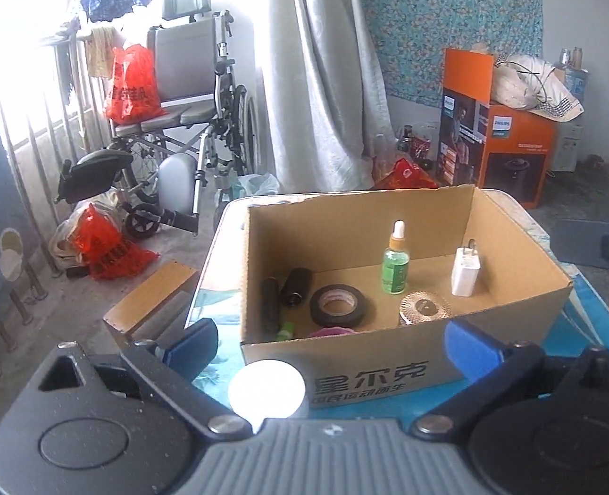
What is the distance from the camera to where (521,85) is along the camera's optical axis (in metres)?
1.16

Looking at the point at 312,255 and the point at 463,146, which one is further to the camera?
the point at 463,146

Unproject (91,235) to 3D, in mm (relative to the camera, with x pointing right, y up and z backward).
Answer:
(-815, 41, -1170)

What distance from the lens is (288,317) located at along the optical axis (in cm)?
43.1

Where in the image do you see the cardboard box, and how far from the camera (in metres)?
(512,314), 0.277 metres

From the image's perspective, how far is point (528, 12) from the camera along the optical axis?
1.53 m

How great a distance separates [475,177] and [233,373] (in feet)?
4.81

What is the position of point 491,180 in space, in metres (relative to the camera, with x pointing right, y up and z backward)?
(0.854, 0.304, -1.432)

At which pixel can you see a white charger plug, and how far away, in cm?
[464,272], 41.4 cm

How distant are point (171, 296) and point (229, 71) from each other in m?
1.20

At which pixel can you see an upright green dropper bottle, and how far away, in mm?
[394, 265], 424 mm

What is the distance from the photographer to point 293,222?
1.488 feet

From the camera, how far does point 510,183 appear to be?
4.730 feet

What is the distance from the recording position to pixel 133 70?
115.1 centimetres

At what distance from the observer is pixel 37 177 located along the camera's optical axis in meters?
1.22

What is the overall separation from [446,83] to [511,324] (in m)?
1.63

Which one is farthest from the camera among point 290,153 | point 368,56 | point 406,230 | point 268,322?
point 290,153

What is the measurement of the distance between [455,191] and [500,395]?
0.43 metres

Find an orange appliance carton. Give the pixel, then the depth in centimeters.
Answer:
(508, 149), 134.3 centimeters

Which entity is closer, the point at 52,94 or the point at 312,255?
the point at 312,255

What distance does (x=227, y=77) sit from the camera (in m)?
1.49

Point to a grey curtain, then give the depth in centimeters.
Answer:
(323, 73), 124.1 centimeters
